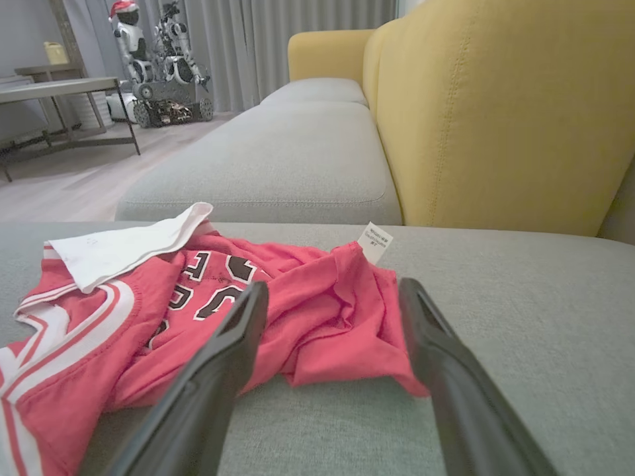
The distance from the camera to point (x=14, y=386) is 0.17 m.
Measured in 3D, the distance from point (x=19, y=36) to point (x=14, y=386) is 3.67 m.
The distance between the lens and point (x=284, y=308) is 0.21 m.
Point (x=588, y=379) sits 0.20 m from the camera.
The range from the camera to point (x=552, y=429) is 0.17 m.
